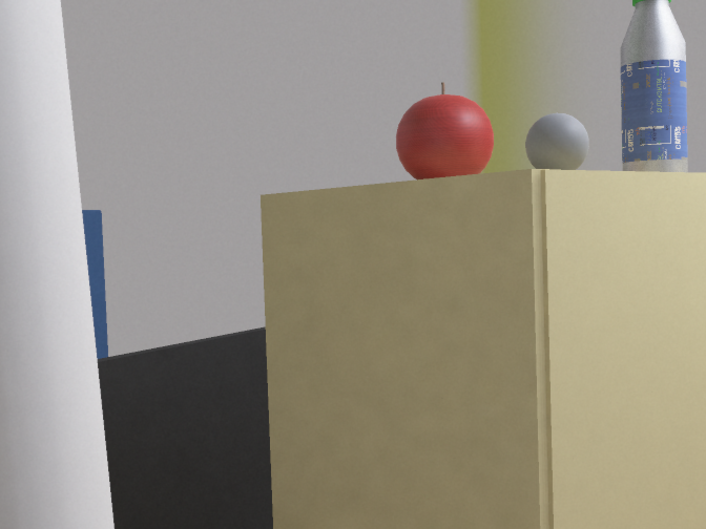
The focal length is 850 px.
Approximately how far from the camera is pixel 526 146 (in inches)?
22.68

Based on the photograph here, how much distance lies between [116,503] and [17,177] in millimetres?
803

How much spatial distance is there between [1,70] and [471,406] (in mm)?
356

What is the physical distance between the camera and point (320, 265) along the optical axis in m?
0.679

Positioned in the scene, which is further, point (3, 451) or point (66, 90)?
point (66, 90)

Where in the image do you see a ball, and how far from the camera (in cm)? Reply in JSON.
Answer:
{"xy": [557, 143], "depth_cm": 55.8}

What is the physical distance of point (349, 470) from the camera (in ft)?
2.172

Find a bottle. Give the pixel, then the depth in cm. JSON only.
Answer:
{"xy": [653, 90], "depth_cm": 66.3}

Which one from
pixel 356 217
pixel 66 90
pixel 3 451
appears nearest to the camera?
pixel 3 451

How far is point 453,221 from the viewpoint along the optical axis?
0.550 meters

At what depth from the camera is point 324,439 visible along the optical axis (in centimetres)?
68.9

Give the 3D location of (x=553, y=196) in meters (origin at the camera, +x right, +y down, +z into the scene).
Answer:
(0.118, -0.040, 0.500)

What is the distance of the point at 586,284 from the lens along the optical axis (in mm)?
519

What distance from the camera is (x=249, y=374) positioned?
48.37 inches

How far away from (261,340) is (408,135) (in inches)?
26.05

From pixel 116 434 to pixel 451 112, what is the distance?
60.8 centimetres

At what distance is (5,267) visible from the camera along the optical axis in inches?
11.69

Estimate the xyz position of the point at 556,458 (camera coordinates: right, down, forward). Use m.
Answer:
(0.122, 0.116, 0.505)

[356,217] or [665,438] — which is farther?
[356,217]
